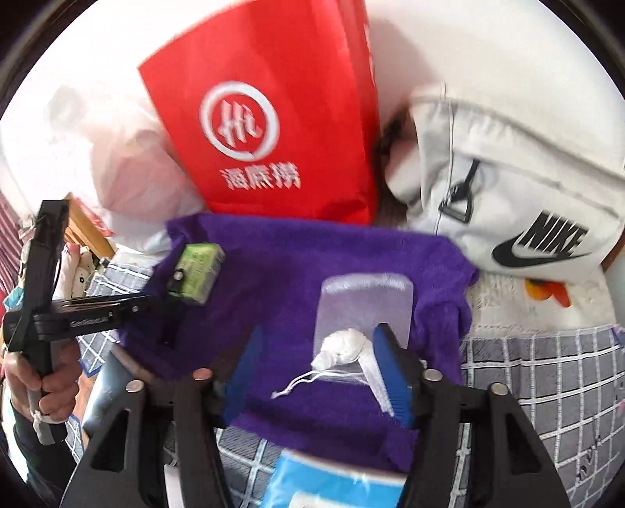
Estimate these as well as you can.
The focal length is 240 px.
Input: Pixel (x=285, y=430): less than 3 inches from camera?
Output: No
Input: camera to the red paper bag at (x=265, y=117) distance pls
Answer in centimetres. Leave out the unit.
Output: 18.0
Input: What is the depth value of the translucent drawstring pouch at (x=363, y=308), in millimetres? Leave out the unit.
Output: 215
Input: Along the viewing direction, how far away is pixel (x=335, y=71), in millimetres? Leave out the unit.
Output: 136
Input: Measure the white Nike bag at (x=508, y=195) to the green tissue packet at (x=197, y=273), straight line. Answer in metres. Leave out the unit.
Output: 0.329
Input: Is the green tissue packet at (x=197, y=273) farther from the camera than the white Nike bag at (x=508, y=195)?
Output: Yes
